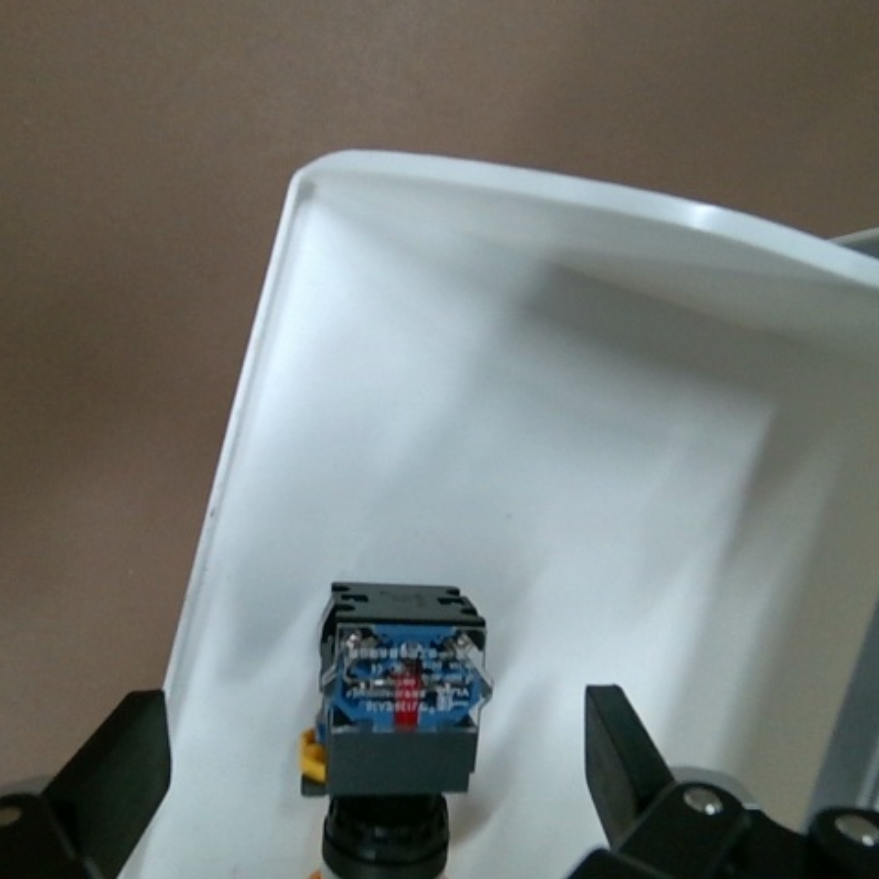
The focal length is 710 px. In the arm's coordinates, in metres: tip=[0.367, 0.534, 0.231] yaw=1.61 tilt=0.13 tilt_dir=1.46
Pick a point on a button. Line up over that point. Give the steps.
Button: pixel (403, 704)
Where the gripper would land: (376, 700)
Error right in the image: about 0.005 m
Error up in the image: about 0.003 m
Image right, in the arm's axes = (cos(yaw), sin(yaw)) = (cos(1.61), sin(1.61)) = (-0.039, 0.999)
Image up, in the arm's axes = (-sin(yaw), cos(yaw)) = (-0.999, -0.039)
Move = error right * image right + error up * image up = 0.005 * (-0.039, 0.999) + 0.003 * (-0.999, -0.039) = (-0.003, 0.005) m
New position = tip + move = (0.367, 0.534) + (-0.003, 0.005) = (0.364, 0.539) m
Distance to move = sqrt((-0.003)^2 + 0.005^2) = 0.006 m
Lined up before the move (within 0.02 m)? 0.006 < 0.02, so yes
